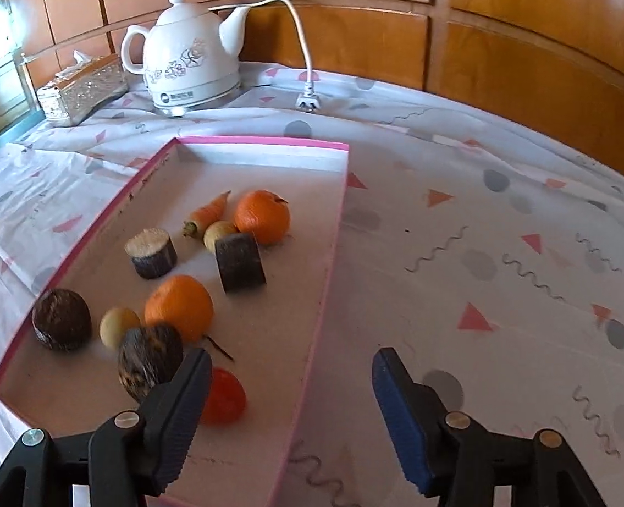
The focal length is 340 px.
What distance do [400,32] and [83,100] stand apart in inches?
22.59

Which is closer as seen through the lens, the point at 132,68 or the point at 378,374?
the point at 378,374

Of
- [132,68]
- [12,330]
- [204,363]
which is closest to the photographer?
[204,363]

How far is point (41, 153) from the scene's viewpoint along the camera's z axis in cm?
42.7

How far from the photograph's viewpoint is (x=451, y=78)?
1.314 feet

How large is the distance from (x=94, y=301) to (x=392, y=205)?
25.4 cm

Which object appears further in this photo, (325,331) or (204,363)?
(325,331)

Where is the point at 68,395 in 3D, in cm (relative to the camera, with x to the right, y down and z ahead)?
(-15.0, 8.8, 15.7)

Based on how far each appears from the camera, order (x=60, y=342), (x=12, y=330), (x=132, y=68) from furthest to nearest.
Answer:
(x=132, y=68), (x=12, y=330), (x=60, y=342)

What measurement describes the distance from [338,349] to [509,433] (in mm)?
118

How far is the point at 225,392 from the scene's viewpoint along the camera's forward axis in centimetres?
14.8

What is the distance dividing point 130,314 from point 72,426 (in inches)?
3.22

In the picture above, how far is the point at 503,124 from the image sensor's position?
0.38m

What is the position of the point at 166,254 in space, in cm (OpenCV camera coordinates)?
(-10.0, 0.0, 21.8)

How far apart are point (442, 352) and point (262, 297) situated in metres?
0.12

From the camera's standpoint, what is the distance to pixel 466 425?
0.231 ft

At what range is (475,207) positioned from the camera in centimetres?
29.3

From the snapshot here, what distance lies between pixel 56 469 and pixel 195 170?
31.0cm

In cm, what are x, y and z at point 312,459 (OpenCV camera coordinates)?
(0.2, 10.2, 14.6)

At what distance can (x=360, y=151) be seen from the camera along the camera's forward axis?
0.34 metres

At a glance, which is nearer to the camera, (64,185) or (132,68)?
(64,185)

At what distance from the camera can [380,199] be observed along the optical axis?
0.30 m

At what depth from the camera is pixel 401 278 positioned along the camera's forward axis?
0.23m
